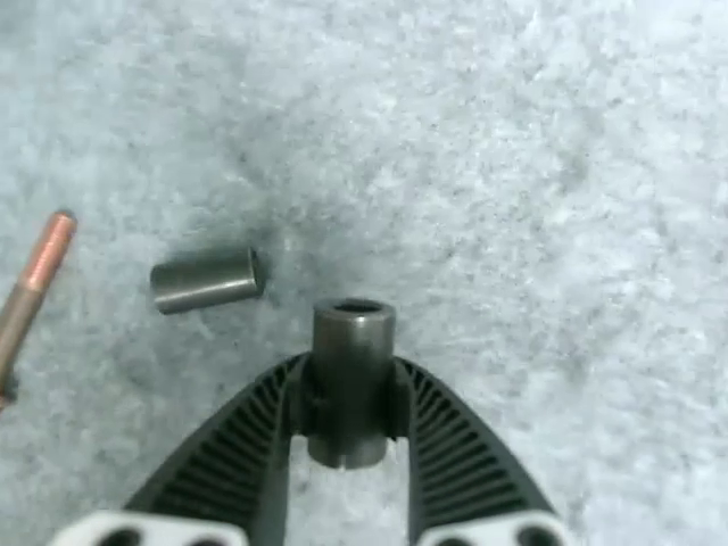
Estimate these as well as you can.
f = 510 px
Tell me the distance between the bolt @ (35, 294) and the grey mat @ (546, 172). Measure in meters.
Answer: They're about 0.19 m apart.
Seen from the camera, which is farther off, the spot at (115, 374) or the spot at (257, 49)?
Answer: Farther: the spot at (257, 49)
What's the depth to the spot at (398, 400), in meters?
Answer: Approximately 0.12 m.
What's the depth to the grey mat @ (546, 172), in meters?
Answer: The depth is 0.19 m.
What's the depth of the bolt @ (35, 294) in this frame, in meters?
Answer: Somewhere near 0.17 m.
